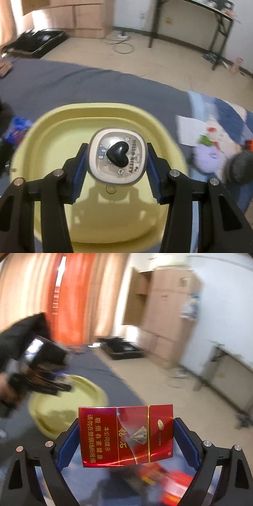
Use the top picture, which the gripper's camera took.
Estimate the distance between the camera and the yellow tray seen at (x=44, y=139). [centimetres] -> 21.9
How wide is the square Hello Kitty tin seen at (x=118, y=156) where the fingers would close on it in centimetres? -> 4.3
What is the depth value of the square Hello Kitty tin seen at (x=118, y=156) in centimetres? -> 9.4
